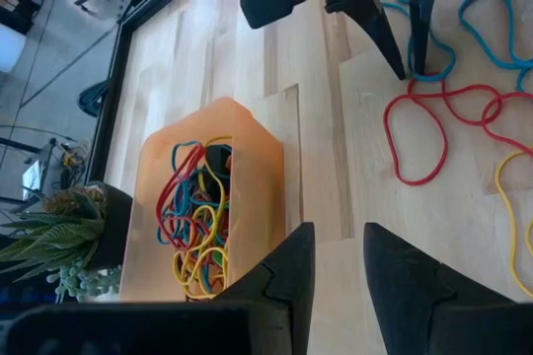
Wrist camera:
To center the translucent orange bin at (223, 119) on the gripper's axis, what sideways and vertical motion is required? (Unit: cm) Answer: 8.5 to the left; 1.1 up
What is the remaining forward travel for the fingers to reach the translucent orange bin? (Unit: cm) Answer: 17.7
